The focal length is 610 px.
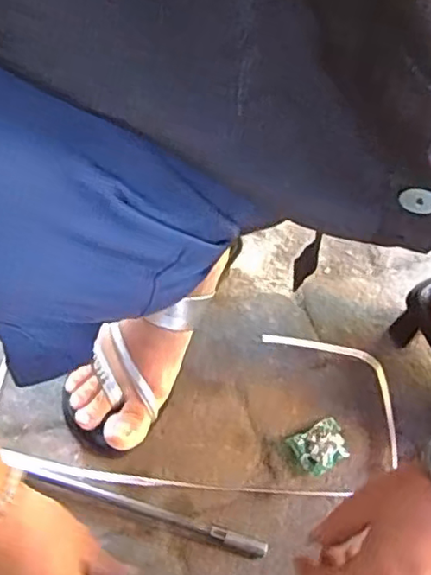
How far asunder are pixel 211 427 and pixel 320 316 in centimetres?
17.1

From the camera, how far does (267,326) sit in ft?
1.995

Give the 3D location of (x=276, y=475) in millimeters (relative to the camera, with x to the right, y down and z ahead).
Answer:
(52, 158, 513)

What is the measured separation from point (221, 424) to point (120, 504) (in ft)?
0.373

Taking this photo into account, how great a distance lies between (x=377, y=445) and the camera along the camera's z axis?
1.773ft

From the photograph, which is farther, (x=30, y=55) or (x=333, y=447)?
(x=333, y=447)

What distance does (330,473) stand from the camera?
51.9 cm

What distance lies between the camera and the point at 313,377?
22.68 inches

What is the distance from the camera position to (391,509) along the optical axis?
0.324m

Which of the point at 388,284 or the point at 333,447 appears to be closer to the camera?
the point at 333,447

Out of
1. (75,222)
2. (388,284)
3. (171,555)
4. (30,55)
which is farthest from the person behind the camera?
(388,284)

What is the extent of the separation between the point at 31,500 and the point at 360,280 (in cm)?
43.2

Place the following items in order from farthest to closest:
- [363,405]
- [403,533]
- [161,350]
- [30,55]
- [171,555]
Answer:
[363,405]
[161,350]
[171,555]
[403,533]
[30,55]

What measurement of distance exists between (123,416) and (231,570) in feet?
0.476

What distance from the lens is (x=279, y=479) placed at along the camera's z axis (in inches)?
20.08

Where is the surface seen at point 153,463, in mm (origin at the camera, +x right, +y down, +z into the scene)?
(-52, 148, 502)

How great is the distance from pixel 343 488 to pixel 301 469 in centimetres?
3.7

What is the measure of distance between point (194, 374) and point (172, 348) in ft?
0.174

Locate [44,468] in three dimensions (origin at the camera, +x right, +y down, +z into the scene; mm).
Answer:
(-140, 148, 486)

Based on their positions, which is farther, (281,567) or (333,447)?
(333,447)

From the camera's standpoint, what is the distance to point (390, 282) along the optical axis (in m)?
0.668

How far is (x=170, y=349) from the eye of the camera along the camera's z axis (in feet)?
1.678

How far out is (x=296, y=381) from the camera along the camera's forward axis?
572 mm
